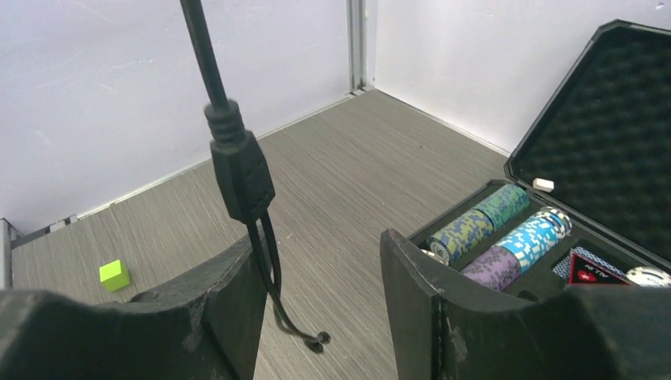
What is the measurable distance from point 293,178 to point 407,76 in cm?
33.9

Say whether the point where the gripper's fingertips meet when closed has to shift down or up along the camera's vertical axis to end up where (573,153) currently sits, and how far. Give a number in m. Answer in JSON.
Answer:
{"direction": "up", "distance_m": 0.068}

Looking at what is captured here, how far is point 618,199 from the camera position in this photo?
38.2 cm

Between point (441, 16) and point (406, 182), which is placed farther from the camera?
point (441, 16)

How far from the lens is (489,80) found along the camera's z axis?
0.564 metres

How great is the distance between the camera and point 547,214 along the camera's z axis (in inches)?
14.99

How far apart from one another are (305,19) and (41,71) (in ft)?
1.462

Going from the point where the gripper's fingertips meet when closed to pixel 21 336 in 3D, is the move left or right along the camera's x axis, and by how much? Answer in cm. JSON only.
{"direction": "left", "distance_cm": 2.7}

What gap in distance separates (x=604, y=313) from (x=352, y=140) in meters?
0.609

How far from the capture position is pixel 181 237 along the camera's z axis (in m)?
0.492

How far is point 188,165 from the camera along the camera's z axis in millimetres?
677

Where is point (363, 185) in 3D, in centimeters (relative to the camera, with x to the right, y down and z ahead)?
(5.1, -1.4, 54.3)

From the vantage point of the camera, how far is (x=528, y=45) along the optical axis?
493 millimetres

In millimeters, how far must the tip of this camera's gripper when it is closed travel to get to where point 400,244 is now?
41

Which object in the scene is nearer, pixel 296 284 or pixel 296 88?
pixel 296 284

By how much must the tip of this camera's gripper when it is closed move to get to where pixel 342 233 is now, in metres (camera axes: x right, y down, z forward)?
(0.018, 0.037, 0.325)

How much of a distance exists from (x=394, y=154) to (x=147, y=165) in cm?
46.1

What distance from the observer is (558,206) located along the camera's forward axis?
40.7cm

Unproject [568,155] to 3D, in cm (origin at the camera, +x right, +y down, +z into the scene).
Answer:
(29.4, -4.8, 42.0)

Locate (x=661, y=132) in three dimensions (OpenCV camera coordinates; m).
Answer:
(0.355, -0.066, 0.364)

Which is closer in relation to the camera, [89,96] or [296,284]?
[296,284]

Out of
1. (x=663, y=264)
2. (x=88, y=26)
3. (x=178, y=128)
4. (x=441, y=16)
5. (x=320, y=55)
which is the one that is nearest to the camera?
(x=663, y=264)

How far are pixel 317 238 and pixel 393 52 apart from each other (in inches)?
17.77

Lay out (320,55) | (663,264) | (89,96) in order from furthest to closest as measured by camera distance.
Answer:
(320,55) → (89,96) → (663,264)

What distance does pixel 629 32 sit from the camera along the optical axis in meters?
0.377

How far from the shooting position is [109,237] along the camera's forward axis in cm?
50.2

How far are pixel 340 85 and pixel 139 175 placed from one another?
48.1 centimetres
